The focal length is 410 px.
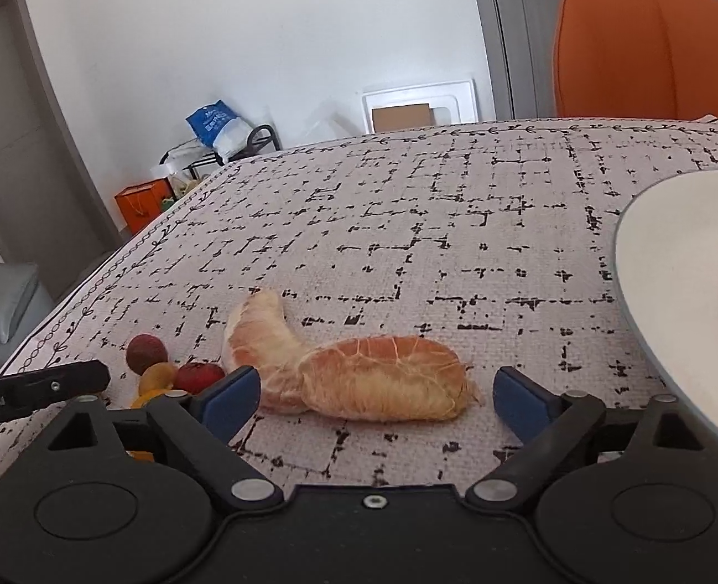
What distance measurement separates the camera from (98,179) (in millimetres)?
2254

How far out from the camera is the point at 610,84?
0.483 metres

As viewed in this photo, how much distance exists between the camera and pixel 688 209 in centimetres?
16.5

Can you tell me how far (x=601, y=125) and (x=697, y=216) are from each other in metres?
0.220

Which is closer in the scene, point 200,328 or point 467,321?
point 467,321

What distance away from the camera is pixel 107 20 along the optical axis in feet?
5.321

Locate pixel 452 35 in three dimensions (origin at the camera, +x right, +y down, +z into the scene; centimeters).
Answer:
(35.1, -97.4, 133.0)

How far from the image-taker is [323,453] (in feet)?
0.520

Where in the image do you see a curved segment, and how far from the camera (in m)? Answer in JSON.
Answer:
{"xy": [264, 337], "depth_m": 0.198}

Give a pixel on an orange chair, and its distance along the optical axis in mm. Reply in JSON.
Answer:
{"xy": [668, 56], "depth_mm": 459}

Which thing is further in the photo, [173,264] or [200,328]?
[173,264]

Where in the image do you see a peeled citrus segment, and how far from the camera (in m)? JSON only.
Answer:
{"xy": [385, 377], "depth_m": 0.159}

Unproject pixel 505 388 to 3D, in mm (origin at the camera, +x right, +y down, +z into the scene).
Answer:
(45, 30, 121)

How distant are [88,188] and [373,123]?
6.259 feet

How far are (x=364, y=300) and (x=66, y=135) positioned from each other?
107.37 inches

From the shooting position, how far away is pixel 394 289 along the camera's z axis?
226 mm

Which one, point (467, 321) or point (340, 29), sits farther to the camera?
point (340, 29)

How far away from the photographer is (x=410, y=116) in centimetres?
154.8

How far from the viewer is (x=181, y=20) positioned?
1.568 m

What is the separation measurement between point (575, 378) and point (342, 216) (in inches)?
8.10

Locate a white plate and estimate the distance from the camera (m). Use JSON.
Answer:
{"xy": [696, 249], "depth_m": 0.158}
